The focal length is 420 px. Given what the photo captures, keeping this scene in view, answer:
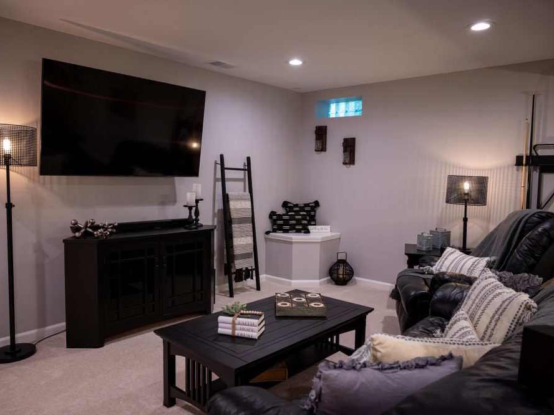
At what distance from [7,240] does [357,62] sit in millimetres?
3489

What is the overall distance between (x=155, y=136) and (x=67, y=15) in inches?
49.7

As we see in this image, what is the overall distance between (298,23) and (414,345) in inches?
101

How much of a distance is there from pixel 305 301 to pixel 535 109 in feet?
10.2

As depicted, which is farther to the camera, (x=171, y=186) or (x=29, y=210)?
(x=171, y=186)

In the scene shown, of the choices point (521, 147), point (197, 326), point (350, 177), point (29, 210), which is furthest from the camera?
point (350, 177)

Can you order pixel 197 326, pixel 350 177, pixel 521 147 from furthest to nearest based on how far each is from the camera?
pixel 350 177
pixel 521 147
pixel 197 326

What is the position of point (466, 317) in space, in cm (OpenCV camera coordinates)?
(93, 54, 205)

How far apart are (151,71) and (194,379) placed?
2974mm

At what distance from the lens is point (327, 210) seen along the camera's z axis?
573 centimetres

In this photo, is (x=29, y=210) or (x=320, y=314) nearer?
(x=320, y=314)

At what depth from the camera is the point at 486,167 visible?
14.7 ft

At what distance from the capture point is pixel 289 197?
5.86 m

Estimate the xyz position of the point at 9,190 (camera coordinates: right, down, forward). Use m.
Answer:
(-1.97, -0.13, 3.08)

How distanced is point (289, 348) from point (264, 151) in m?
3.49

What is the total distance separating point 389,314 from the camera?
13.8 feet

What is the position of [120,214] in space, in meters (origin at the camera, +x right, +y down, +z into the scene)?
(-1.47, 0.07, 3.93)

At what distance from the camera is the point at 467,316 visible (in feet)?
6.91

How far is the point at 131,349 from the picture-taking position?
130 inches

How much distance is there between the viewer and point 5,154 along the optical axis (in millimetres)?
2973

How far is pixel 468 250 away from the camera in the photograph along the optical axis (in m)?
4.33

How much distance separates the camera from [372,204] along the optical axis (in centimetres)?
528

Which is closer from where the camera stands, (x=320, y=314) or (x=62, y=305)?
(x=320, y=314)
